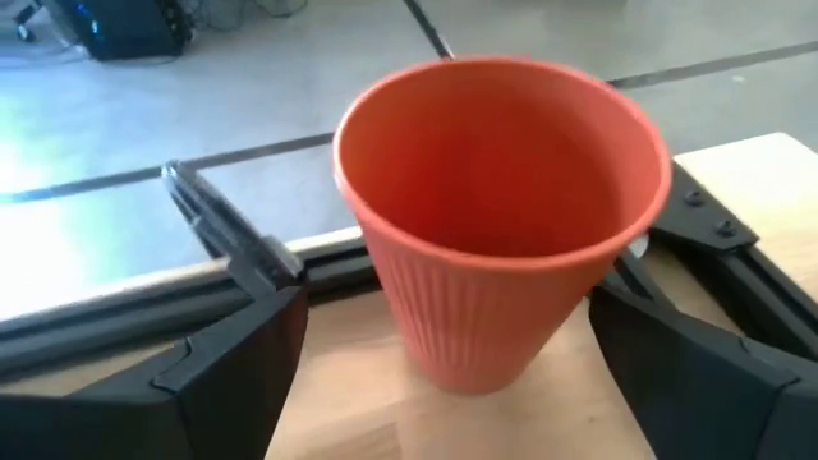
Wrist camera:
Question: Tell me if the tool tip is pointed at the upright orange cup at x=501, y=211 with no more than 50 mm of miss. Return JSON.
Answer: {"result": true}

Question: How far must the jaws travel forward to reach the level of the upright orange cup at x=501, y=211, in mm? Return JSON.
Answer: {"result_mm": 50}

